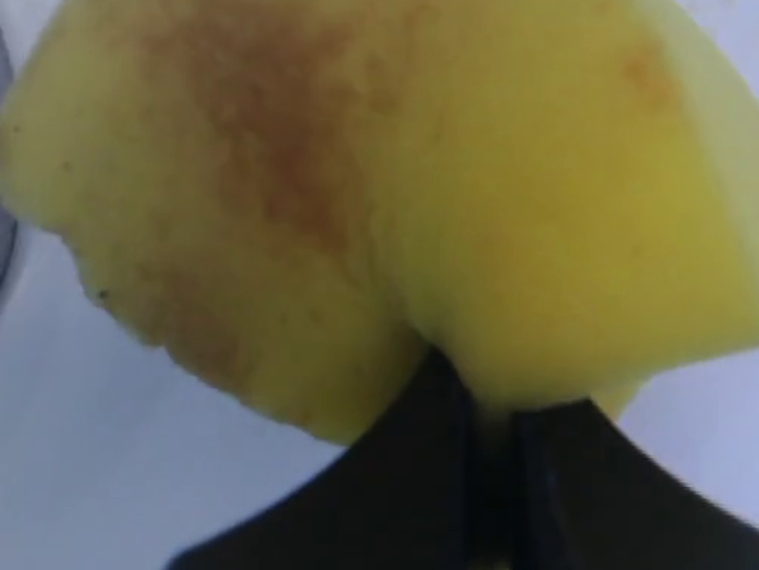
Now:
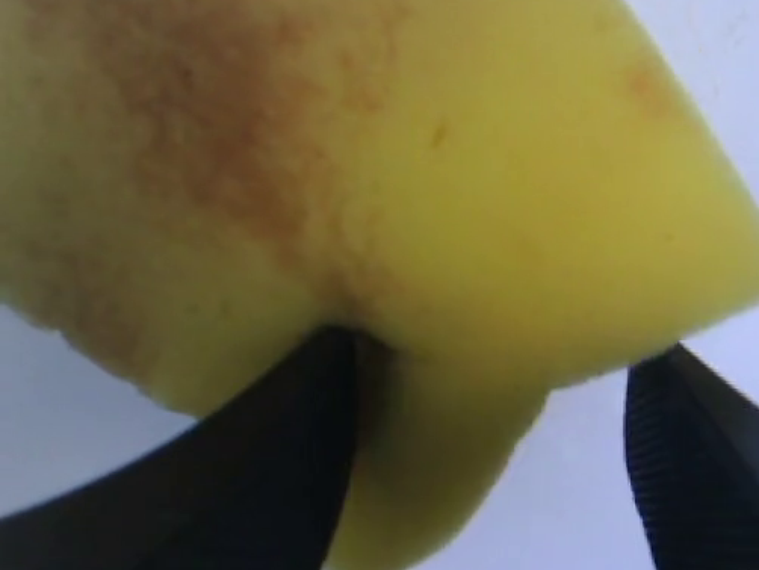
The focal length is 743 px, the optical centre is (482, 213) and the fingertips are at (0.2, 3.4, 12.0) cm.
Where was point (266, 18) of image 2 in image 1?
[316, 32]
